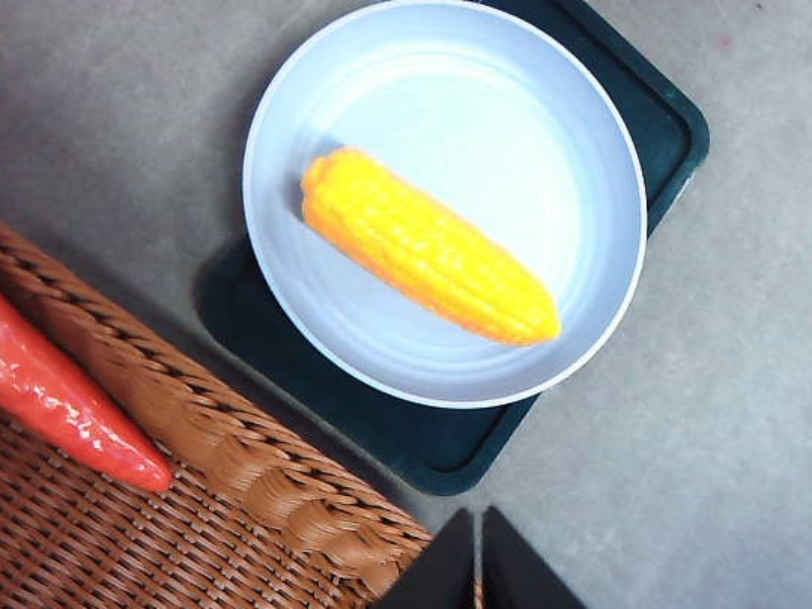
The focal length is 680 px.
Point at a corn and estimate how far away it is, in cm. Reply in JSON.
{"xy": [427, 245], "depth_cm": 31.9}
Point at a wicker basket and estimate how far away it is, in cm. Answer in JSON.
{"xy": [214, 587], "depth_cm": 30.5}
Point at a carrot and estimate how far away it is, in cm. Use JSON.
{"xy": [62, 394], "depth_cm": 26.6}
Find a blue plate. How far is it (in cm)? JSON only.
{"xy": [585, 143], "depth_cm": 37.0}
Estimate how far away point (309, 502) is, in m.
0.28
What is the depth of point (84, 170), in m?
0.32
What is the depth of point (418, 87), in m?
0.36
